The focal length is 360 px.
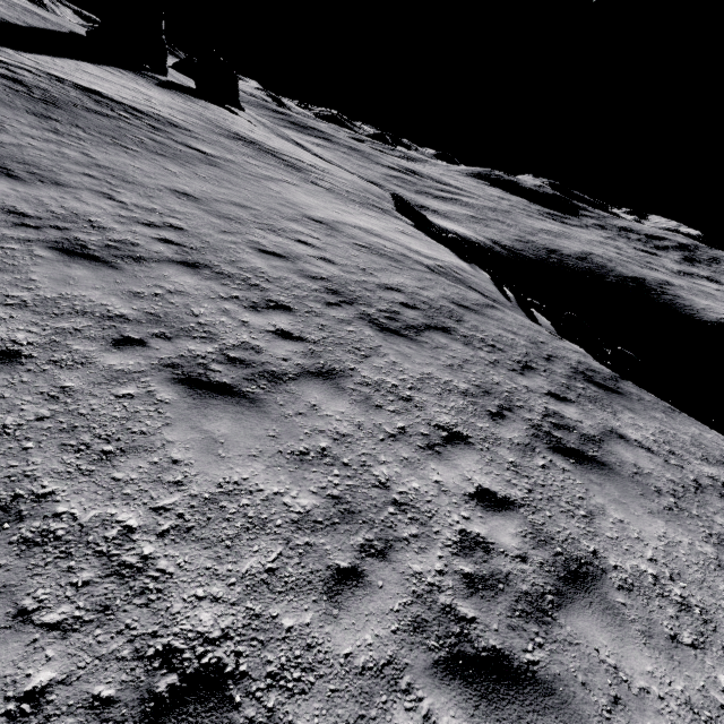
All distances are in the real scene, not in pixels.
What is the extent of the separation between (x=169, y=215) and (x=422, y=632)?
10.5 meters

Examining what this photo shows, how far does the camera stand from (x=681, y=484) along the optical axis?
20.9 feet

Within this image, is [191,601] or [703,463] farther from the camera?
[703,463]

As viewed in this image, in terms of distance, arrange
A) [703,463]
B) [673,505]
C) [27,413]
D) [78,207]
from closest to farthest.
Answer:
[27,413] → [673,505] → [703,463] → [78,207]

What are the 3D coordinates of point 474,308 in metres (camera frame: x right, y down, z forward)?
(3.47, -1.65, 11.15)

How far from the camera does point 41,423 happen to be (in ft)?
11.7

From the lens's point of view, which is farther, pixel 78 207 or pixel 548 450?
pixel 78 207

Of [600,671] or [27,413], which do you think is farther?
[27,413]

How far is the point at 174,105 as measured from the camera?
25578 mm

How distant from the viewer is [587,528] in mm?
4742

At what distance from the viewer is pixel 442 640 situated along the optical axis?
309 centimetres

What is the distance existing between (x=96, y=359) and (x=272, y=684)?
404cm

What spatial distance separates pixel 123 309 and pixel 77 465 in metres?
2.97

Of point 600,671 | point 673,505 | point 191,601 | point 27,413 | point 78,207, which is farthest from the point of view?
point 78,207

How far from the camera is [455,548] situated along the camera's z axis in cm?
388

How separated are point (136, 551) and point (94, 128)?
17.1 metres

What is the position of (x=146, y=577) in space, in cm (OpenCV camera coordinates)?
(-167, 167, 280)

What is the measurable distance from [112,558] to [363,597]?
6.78 ft

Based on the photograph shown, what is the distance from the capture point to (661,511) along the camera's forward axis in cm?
554

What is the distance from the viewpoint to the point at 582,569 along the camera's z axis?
4.17 m

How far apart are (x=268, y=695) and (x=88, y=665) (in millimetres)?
1169

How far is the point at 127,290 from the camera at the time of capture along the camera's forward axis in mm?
5980

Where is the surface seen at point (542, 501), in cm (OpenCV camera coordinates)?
(244, 189, 490)
